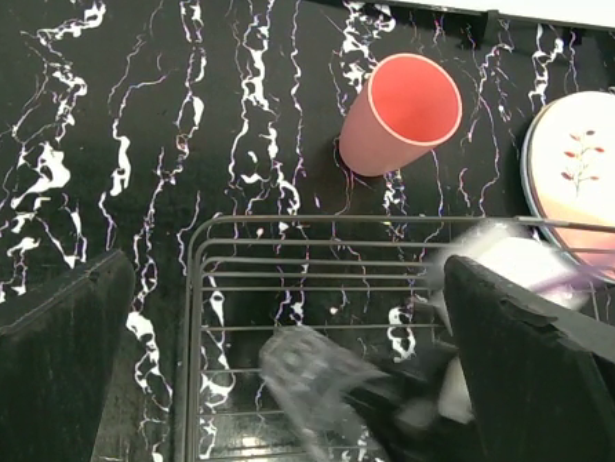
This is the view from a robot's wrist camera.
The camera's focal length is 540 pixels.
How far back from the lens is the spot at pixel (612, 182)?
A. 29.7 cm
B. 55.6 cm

B

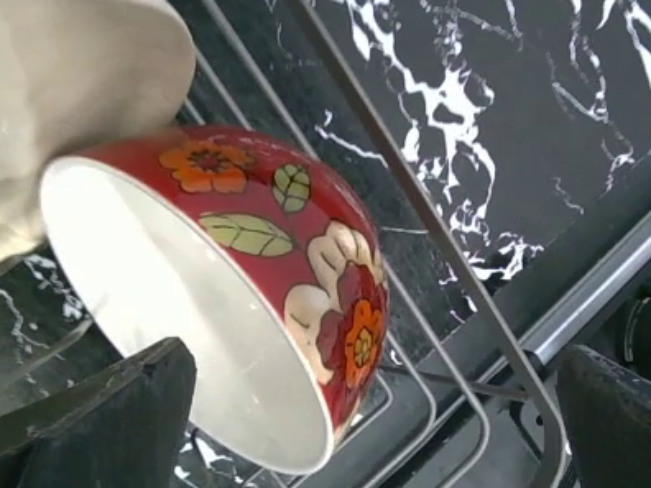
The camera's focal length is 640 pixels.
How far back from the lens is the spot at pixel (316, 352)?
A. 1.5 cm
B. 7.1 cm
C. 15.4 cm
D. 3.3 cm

C

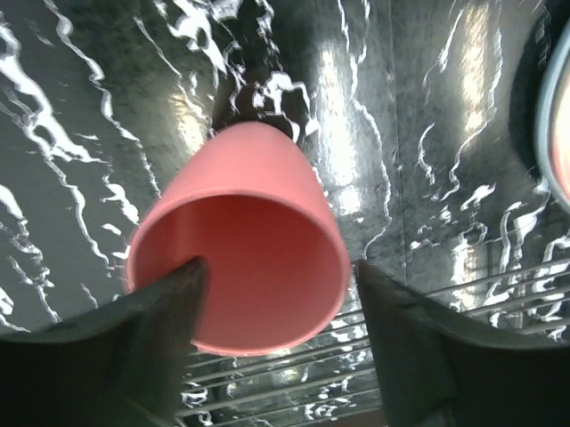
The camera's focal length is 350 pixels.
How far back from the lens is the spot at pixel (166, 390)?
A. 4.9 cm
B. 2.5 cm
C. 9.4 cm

C

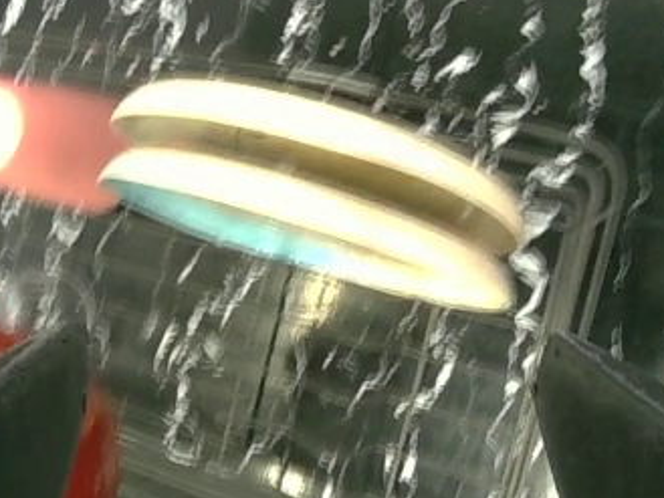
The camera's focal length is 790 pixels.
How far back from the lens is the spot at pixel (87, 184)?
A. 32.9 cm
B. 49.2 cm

B

